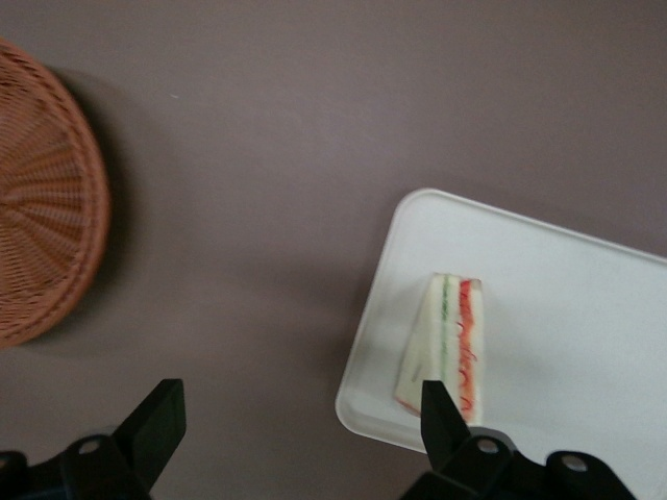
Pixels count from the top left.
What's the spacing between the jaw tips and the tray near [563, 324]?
Distance is 14 inches.
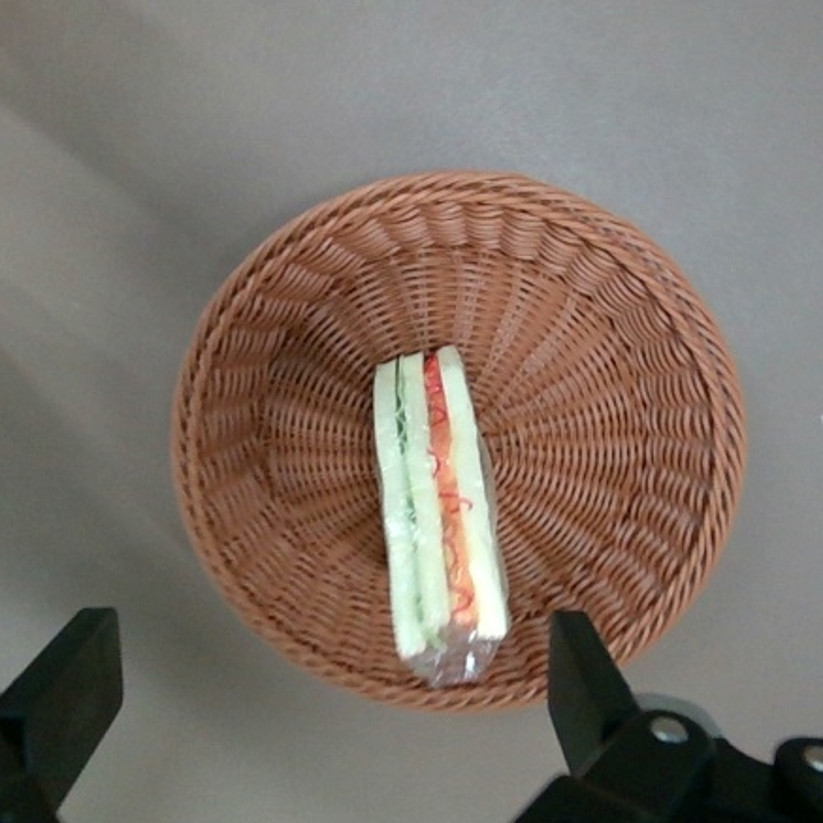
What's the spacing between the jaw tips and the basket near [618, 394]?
Distance is 11 inches.
